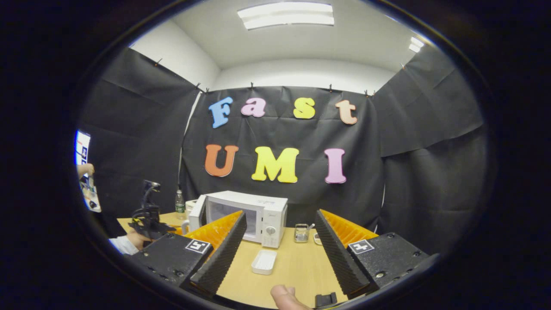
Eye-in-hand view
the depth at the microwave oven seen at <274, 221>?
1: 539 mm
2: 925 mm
1
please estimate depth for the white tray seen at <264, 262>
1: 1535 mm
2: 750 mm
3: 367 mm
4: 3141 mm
3
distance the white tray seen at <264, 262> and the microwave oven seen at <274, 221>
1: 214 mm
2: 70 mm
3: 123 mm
1
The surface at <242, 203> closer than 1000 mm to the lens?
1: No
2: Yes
2
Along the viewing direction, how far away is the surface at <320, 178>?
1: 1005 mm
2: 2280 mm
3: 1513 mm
1
